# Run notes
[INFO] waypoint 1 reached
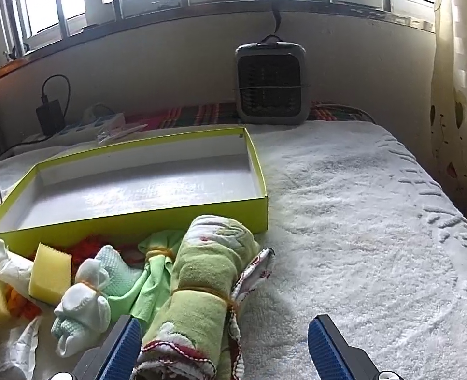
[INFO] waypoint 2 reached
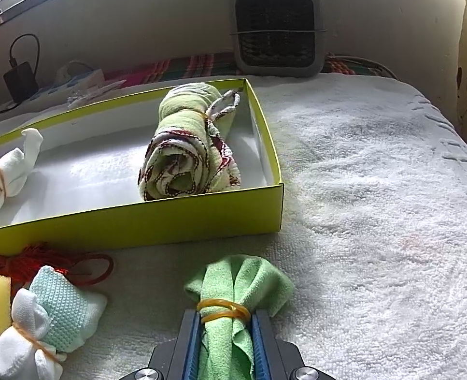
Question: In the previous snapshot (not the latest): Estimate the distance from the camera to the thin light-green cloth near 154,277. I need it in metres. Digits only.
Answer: 0.171

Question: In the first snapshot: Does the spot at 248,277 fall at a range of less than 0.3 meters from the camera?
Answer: Yes.

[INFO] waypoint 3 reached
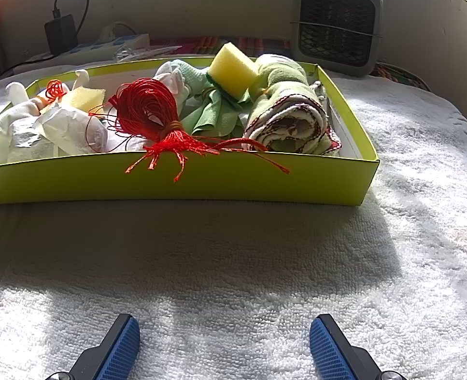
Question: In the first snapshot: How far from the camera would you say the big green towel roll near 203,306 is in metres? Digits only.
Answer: 0.131

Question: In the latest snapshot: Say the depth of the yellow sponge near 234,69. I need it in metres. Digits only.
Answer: 0.188

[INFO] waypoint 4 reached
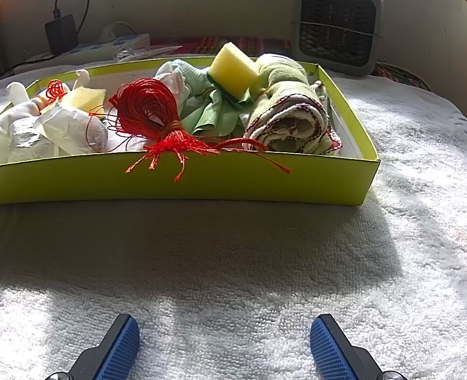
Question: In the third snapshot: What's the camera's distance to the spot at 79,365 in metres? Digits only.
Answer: 0.068

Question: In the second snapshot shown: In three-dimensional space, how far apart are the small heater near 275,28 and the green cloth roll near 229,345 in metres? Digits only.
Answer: 0.347

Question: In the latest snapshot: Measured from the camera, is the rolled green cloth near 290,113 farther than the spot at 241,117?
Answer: No.

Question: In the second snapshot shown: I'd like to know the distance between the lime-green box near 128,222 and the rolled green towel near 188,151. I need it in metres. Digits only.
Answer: 0.046

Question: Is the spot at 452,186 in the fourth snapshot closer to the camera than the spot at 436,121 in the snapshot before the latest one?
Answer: Yes.

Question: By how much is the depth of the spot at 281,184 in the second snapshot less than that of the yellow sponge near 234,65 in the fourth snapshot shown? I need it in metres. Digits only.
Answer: 0.048

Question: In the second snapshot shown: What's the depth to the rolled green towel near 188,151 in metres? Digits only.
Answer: 0.148

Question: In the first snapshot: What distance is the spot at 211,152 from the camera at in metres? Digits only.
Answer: 0.349

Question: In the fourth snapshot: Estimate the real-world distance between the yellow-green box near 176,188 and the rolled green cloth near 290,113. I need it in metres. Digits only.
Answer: 0.070

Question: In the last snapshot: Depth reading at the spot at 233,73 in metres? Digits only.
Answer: 0.190

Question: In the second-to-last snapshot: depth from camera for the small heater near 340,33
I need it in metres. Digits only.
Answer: 0.326

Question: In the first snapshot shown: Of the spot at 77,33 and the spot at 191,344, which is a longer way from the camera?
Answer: spot at 77,33

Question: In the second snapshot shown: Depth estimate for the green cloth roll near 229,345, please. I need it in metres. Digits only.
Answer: 0.097

